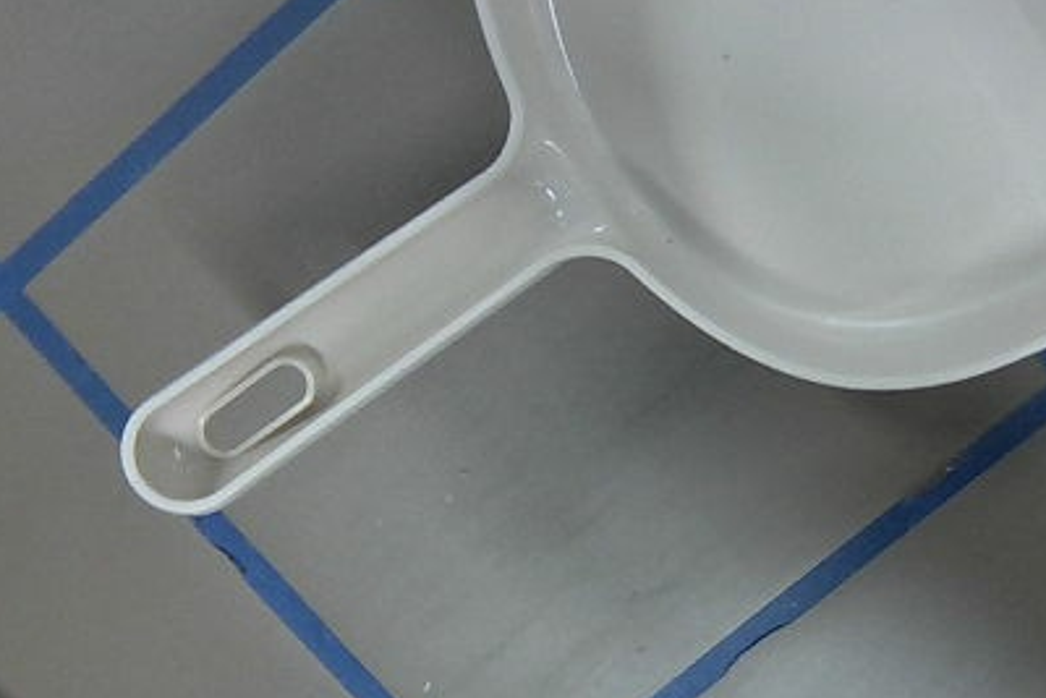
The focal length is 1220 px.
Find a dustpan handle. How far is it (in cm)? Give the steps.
Location: (254, 403)
Edge pixels: (137, 487), (552, 191)
Size in the image = √((552 − 137)² + (487 − 191)²) = 510 px
Actual size ≈ 12.2 cm
Depth = focal length × actual size ÷ size in the image = 1220 × 12.2 ÷ 510 = 29.2 cm
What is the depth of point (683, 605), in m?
0.392
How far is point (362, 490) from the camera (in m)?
0.387
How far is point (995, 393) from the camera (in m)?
0.379
